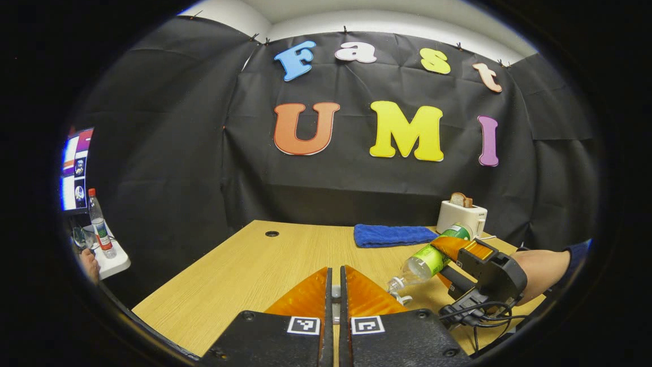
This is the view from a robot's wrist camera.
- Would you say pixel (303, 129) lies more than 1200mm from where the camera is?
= No.
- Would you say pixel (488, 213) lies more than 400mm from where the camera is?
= Yes.
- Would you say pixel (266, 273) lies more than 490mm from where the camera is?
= No.
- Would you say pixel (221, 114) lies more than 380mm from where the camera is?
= Yes.
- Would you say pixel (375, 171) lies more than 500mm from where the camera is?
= Yes.
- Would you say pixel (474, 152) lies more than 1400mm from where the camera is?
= No.
